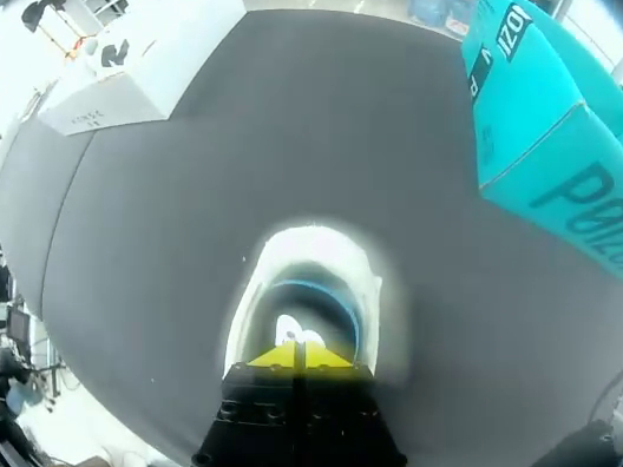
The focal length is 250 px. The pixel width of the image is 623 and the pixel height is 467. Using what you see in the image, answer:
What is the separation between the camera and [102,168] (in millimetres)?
265

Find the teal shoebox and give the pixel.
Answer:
[548,118]

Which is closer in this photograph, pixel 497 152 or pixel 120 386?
pixel 497 152

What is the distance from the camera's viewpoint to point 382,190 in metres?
0.216

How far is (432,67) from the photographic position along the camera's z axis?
0.251m

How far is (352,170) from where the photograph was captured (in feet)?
0.731

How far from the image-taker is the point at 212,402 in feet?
0.600

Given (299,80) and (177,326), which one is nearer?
(177,326)

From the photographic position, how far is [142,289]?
0.215 m

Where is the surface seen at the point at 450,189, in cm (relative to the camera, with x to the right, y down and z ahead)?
(13.3, -4.4, 21.1)

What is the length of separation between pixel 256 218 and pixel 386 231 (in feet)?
0.375

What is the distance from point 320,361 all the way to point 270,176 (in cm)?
17.9

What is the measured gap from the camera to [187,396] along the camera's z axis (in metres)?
0.185

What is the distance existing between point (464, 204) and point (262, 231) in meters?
0.192

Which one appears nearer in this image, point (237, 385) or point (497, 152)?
point (237, 385)

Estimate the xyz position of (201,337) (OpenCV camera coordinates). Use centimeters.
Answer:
(-10.1, 9.5, 19.9)

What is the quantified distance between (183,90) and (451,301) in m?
0.405

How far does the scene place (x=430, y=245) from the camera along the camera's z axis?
0.201m
